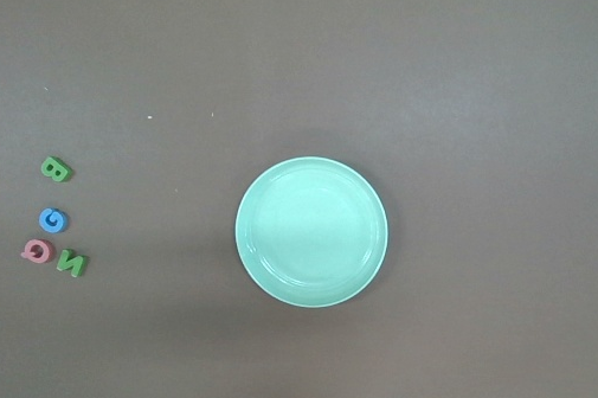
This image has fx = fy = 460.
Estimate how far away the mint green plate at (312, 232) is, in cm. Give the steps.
Real size ~ 19.9 cm
Edge pixels: (235, 232), (387, 232)
Size in pixels = 387 - 235 = 152 px
Distance from the camera = focal length * real size / size in pixels = 460 * 19.9 / 152 = 60.2 cm
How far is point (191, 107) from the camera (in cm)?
58.8
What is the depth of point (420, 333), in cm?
64.8
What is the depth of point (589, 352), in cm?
65.5
